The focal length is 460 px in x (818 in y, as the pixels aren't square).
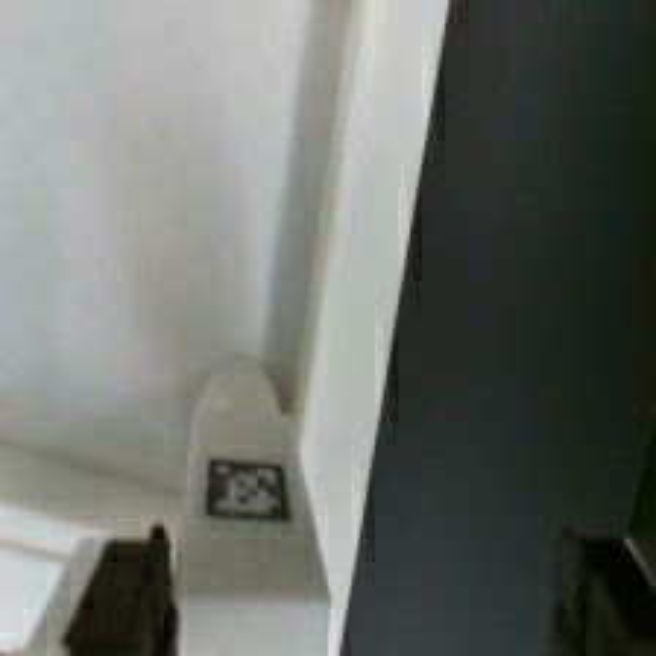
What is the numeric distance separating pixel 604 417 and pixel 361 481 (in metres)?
0.131

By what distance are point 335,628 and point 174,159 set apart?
0.370 feet

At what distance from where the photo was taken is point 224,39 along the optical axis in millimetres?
163

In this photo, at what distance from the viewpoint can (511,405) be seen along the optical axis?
21.0 cm

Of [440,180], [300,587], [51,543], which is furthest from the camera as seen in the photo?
[440,180]

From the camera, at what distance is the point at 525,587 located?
0.739 feet

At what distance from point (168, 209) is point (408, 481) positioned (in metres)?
0.118

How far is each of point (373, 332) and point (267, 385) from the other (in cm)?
4.3

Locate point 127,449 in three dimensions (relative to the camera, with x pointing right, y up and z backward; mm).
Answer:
(-77, -27, -173)

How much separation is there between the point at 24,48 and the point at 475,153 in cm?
16.4

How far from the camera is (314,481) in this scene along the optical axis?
16.4 cm

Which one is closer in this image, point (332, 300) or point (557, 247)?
point (332, 300)

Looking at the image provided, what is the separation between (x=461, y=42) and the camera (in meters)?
0.182

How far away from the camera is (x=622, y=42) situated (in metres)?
0.197

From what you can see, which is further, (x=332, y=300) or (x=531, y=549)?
(x=531, y=549)

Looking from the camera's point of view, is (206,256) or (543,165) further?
(543,165)

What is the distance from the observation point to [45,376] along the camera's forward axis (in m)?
0.164

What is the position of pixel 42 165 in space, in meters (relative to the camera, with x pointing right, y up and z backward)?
(-0.097, 0.030, -0.155)

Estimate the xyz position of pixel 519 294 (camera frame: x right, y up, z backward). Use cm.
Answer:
(8.2, 0.7, -20.4)

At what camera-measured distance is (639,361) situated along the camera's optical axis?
0.222 m

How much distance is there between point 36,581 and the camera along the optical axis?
0.147 meters

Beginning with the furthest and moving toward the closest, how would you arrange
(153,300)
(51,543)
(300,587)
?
1. (153,300)
2. (51,543)
3. (300,587)

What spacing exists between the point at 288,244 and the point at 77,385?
0.264ft
